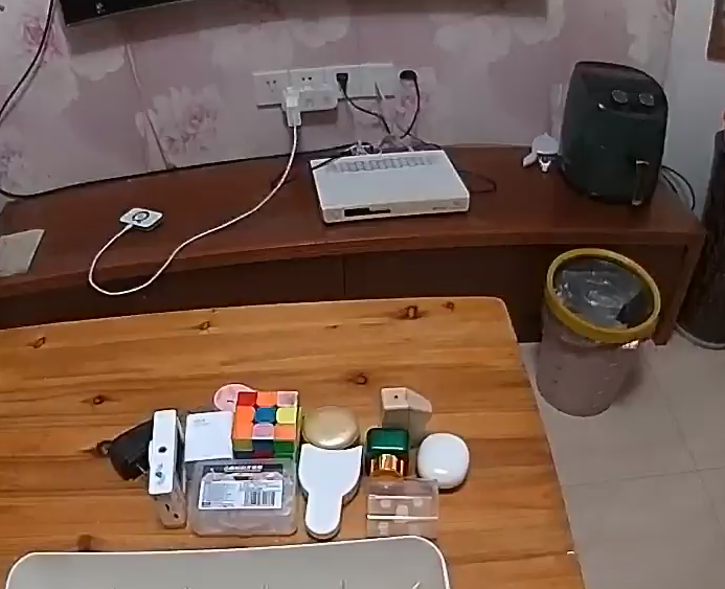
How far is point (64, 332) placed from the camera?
2.289ft

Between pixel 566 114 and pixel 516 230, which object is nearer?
pixel 516 230

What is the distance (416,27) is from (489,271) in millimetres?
594

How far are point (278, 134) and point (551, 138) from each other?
2.305ft

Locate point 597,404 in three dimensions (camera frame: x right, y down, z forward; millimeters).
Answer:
(546, 229, 1405)

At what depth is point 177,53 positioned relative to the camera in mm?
1401

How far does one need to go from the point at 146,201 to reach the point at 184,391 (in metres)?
0.976

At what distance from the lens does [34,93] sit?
54.65 inches

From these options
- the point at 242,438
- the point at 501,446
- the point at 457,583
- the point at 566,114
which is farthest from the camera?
the point at 566,114

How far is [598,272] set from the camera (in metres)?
1.372

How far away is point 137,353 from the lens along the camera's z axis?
0.670 meters

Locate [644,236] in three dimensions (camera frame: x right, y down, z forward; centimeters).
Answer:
(64.6, -15.5, 138.3)

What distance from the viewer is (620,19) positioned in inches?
56.92

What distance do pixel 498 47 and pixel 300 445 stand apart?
4.145ft

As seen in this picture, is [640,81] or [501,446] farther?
[640,81]

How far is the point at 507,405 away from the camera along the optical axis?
614 mm

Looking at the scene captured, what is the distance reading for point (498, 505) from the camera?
52.5 centimetres

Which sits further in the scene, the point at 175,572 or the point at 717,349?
the point at 717,349

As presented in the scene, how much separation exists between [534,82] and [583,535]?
3.519 ft

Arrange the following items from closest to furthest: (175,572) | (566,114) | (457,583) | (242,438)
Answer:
(175,572)
(457,583)
(242,438)
(566,114)

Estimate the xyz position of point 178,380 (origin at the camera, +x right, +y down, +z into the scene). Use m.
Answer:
(-0.187, 0.086, 0.636)

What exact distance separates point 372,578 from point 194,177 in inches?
51.43

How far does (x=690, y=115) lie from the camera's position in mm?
1516
